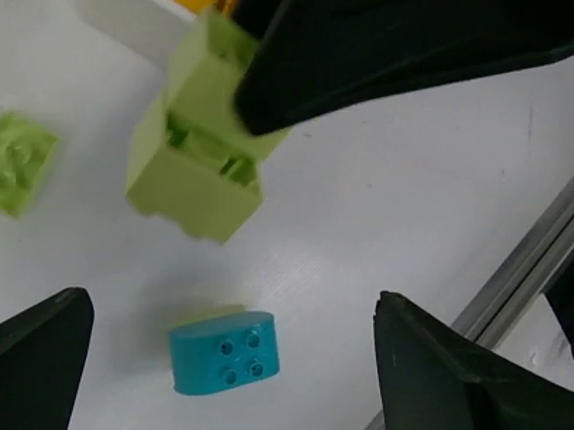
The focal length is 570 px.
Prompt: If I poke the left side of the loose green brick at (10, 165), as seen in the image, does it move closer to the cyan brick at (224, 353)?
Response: yes

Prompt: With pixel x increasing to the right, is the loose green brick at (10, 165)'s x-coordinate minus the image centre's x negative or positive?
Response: negative

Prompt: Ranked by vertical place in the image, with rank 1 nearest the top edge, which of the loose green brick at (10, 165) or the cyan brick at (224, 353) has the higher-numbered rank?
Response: the cyan brick

